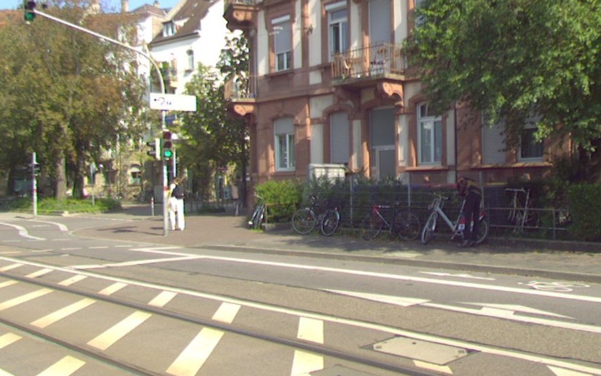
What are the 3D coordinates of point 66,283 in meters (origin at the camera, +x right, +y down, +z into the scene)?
(-3.70, 1.48, 11.14)

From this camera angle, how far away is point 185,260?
14.1 m

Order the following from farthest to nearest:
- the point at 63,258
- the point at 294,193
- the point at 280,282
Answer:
the point at 294,193 > the point at 63,258 > the point at 280,282

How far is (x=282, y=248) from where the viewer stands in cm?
1574

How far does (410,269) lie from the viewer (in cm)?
1183

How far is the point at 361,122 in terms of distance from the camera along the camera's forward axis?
2303 cm

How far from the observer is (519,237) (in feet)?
43.9

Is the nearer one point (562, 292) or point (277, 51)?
point (562, 292)

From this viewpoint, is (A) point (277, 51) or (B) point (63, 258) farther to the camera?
(A) point (277, 51)

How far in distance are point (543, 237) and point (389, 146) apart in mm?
9372

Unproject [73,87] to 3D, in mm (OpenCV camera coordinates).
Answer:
(-12508, -5417, 38602)

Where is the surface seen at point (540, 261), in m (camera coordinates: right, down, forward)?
(4.08, 1.21, 11.22)

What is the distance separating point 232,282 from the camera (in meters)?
10.8

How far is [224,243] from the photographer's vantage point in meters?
17.6

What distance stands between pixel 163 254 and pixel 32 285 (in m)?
4.97

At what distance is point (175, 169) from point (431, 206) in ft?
162

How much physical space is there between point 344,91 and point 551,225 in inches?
438

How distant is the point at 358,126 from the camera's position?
2320cm

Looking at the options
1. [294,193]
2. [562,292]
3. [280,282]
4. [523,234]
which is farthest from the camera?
[294,193]

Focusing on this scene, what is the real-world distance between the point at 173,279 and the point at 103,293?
1.46 m

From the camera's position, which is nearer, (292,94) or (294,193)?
(294,193)

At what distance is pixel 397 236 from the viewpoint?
1528 cm

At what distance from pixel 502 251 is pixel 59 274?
818 centimetres
